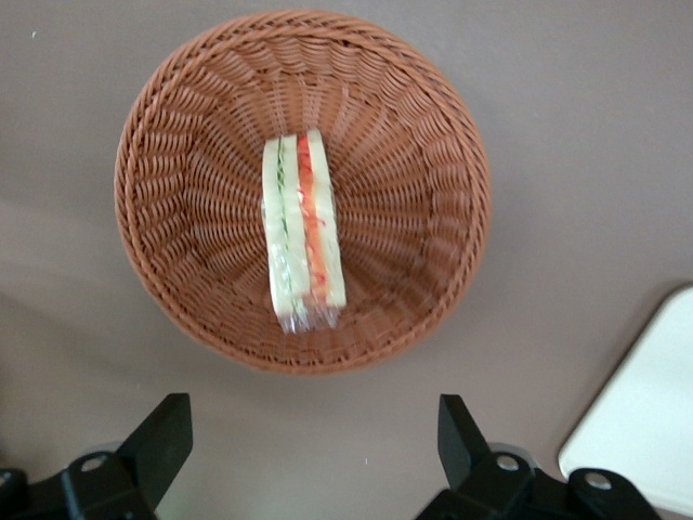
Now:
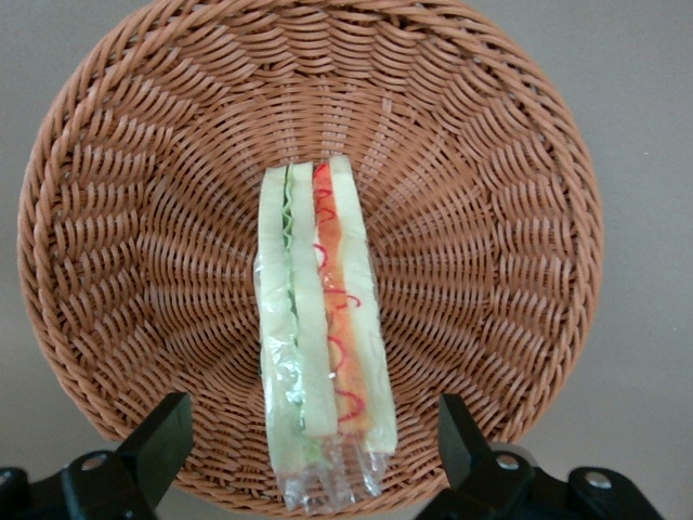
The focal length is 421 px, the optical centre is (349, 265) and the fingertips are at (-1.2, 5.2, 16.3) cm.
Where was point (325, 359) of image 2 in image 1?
[303, 255]
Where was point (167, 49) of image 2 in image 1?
[198, 68]
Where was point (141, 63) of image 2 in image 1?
[183, 79]
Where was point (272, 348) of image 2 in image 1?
[273, 250]
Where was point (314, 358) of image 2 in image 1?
[297, 254]
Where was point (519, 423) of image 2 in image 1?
[443, 305]
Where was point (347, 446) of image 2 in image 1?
[316, 303]
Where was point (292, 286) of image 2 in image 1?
[284, 215]
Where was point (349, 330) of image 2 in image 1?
[317, 239]
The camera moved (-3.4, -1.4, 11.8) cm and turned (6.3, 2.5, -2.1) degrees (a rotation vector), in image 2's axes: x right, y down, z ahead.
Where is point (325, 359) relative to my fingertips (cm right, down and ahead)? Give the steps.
Same point in image 1: (303, 255)
Lens distortion: small
Without the rotation = (303, 255) rotated by (-6.3, -2.5, 2.1) degrees = (284, 299)
Disparity in y = 299 - 359 = -60 px
Pixels from centre = 299 - 265 = 34 px
Depth = (focal length * move down - pixels from centre * move ahead) / disparity = (421 * (-1.4) - 34 * 11.8) / (-60) = (-589.4 - 401.2) / (-60) = -990.6 / (-60) = 16.5 cm
Right of the camera = (x - centre x) * depth / focal length = (325 - 349) * 16.5 / 421 = -0.9 cm
Down from the camera = (y - centre y) * depth / focal length = (359 - 265) * 16.5 / 421 = 3.7 cm
From the fingertips = (right, down, depth) - fingertips = (-0.9, 3.7, 16.5) - (-1.2, 5.2, 16.3) = (0.3, -1.5, 0.2) cm
Between the fingers? maybe
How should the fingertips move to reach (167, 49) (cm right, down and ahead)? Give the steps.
Same point in image 1: (198, 68)
Lens distortion: small
Without the rotation = (198, 68) rotated by (-6.3, -2.5, 2.1) degrees = (191, 114)
Disparity in y = 114 - 49 = 65 px
Pixels from centre = 114 - 265 = -151 px
Depth = (focal length * move down - pixels from centre * move ahead) / disparity = (421 * (-1.4) - (-151) * 11.8) / 65 = (-589.4 - (-1781.8)) / 65 = 1192.4 / 65 = 18.3 cm
Right of the camera = (x - centre x) * depth / focal length = (167 - 349) * 18.3 / 421 = -7.9 cm
Down from the camera = (y - centre y) * depth / focal length = (49 - 265) * 18.3 / 421 = -9.4 cm
From the fingertips = (right, down, depth) - fingertips = (-7.9, -9.4, 18.3) - (-1.2, 5.2, 16.3) = (-6.7, -14.6, 2.0) cm
Between the fingers? no
